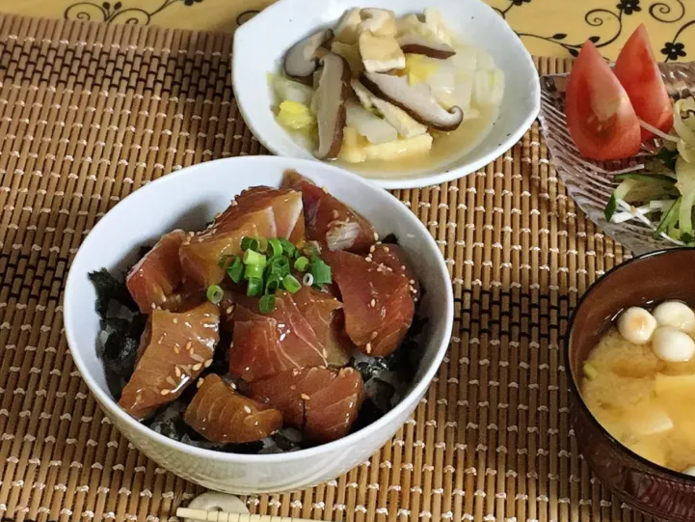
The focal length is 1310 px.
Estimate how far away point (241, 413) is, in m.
0.427
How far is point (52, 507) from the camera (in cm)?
45.7
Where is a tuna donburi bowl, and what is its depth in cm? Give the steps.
Location: (258, 319)
Opposite edges: (67, 325), (449, 316)
Span in the image = sqrt((449 - 67)**2 + (325 - 316)**2) = 382 px
True span ~ 13.2 cm
Distance = focal length * true span / span in the image = 1310 * 13.2 / 382 = 45.3 cm
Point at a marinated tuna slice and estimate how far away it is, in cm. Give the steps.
Location: (240, 226)
Opposite edges: (182, 268), (300, 194)
Span in the image = sqrt((300 - 182)**2 + (268 - 194)**2) = 139 px
True span ~ 4.8 cm
Distance = focal length * true span / span in the image = 1310 * 4.8 / 139 = 45.2 cm
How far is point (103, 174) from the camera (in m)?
0.549
